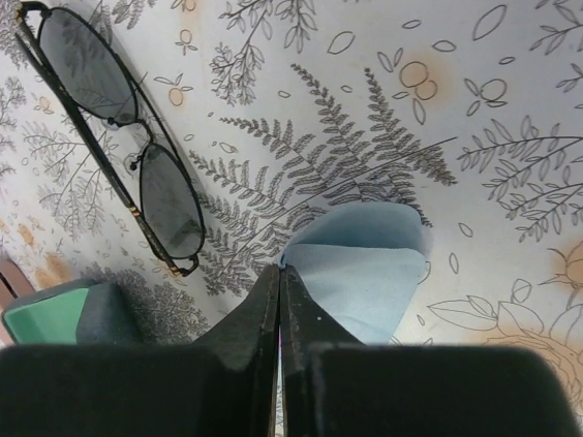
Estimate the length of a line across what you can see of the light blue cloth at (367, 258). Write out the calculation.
Real size ~ 5.0 cm
Edge pixels: (322, 217), (411, 298)
Apparent size = sqrt((411 - 322)**2 + (298 - 217)**2) = 120 px
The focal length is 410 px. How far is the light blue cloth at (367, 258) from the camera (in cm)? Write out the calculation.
Depth = focal length * real size / apparent size = 410 * 5.0 / 120 = 17.1 cm
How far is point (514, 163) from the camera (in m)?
0.127
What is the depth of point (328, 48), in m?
0.139
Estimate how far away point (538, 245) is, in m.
0.135
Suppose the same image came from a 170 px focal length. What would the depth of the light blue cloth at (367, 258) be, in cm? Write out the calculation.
Depth = focal length * real size / apparent size = 170 * 5.0 / 120 = 7.1 cm
